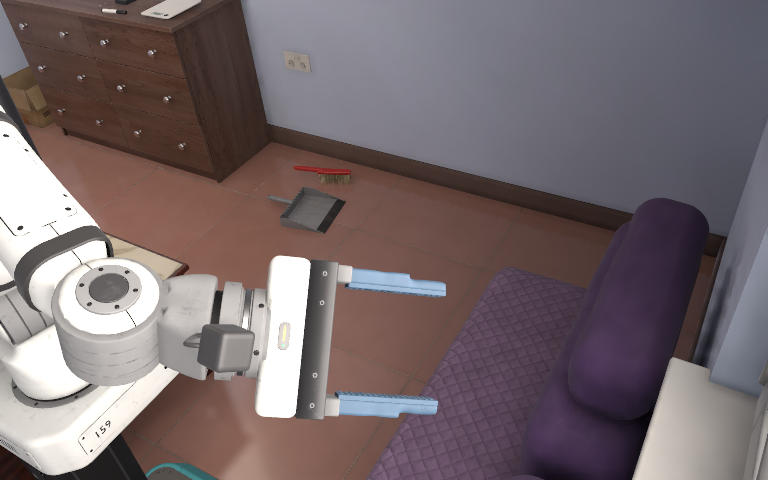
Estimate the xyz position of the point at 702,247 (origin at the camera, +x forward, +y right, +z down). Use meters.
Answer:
(1.370, 0.668, 0.016)

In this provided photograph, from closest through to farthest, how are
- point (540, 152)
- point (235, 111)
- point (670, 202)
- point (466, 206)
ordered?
point (670, 202) → point (540, 152) → point (466, 206) → point (235, 111)

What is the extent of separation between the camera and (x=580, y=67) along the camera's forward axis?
7.811 ft

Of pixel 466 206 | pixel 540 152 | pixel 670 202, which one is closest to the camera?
pixel 670 202

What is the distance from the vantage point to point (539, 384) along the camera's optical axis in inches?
64.78

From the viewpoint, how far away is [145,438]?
211.5 cm

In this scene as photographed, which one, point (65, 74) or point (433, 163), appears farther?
point (65, 74)

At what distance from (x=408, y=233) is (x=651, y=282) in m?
1.614

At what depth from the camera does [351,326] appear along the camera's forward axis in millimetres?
2419

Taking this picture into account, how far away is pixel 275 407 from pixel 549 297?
1530 millimetres

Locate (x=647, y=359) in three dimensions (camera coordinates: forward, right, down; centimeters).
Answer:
(111.5, 45.0, 20.4)

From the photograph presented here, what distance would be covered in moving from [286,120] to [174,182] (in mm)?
642

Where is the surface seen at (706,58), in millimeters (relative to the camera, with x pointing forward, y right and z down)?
(2143, 1058, -595)

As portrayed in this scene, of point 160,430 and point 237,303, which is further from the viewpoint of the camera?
point 160,430

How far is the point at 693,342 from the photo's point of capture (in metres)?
2.122

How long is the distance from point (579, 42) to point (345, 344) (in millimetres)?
1366

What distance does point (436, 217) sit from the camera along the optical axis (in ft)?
9.439

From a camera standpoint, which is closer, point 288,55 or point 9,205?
point 9,205

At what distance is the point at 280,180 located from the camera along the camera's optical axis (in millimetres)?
3198

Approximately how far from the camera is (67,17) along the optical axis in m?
3.015

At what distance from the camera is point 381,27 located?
271.8 centimetres

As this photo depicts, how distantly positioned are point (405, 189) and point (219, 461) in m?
1.513

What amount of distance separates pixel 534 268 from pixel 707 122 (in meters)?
0.805
